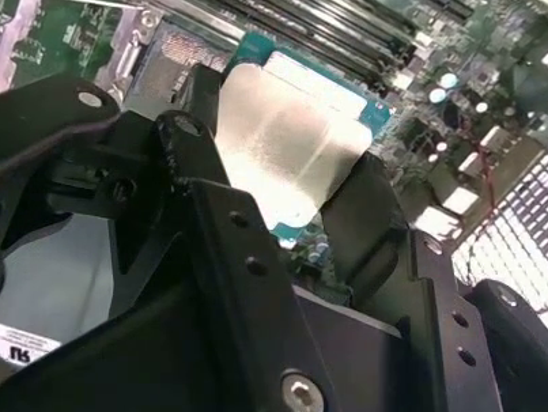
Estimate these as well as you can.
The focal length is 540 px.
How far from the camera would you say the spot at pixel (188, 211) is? 87 millimetres
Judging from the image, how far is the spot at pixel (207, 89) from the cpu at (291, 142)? 28 millimetres
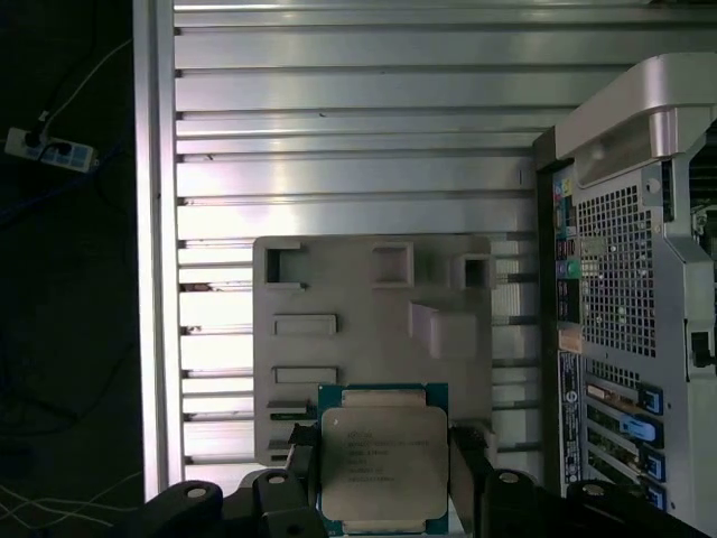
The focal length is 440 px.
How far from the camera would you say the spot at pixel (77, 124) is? 1212 millimetres
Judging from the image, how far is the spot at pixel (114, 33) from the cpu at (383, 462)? 1479 millimetres
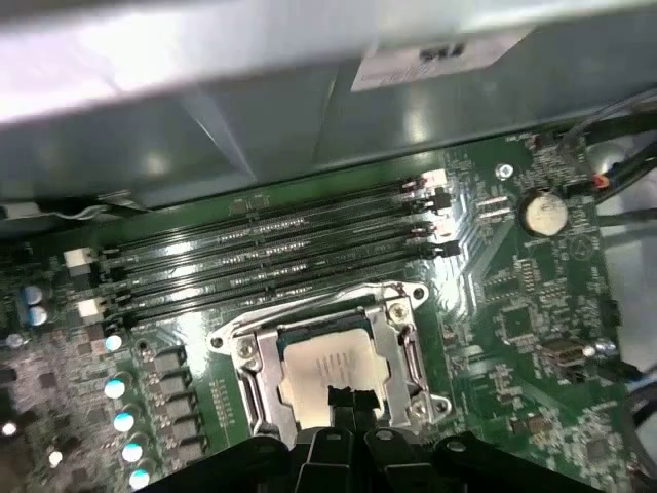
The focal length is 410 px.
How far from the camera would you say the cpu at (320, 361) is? 181 millimetres
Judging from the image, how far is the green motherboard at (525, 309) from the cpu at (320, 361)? 103 millimetres
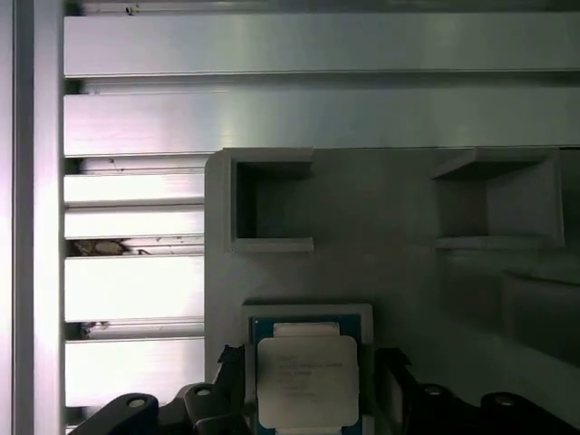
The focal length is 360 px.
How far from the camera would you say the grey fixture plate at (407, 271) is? 169 millimetres
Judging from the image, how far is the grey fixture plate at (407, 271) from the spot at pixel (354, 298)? 28 millimetres
